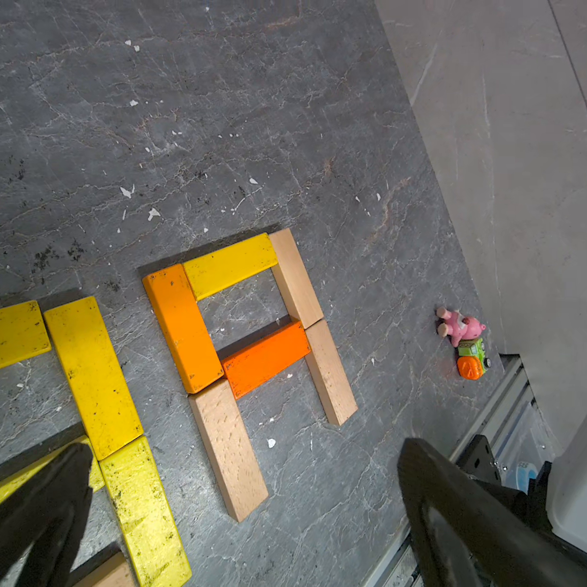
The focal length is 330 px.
How wide must the gripper open to fit around the orange block at (269, 355)? A rough figure will do.
Around 0.03 m across.

Please report the distance between the lens and the orange block at (269, 355). A rough figure will do.
The camera is 0.28 m from the orange block at (269, 355).

